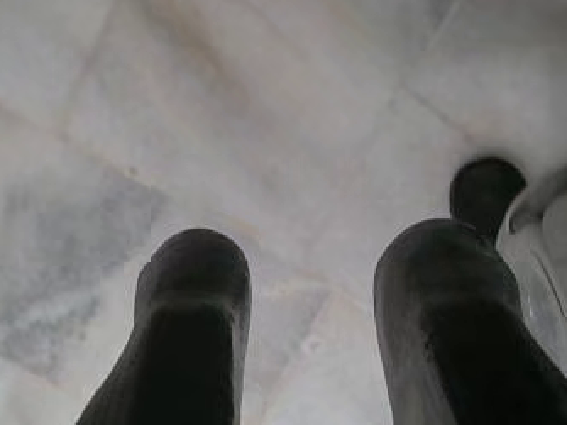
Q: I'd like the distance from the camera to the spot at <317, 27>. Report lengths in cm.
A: About 59.8 centimetres
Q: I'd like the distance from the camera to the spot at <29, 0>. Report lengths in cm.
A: About 64.6 centimetres
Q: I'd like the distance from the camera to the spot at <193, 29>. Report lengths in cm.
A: About 61.8 centimetres
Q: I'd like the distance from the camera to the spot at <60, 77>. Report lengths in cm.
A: About 64.8 centimetres
